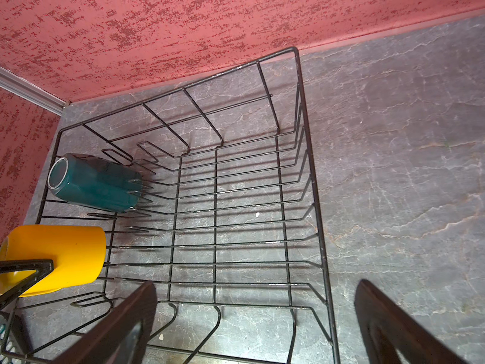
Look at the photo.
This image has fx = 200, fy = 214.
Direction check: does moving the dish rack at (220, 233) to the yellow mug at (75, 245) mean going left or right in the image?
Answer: left
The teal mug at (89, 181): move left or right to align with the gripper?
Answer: right
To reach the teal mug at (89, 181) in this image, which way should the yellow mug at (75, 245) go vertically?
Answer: up
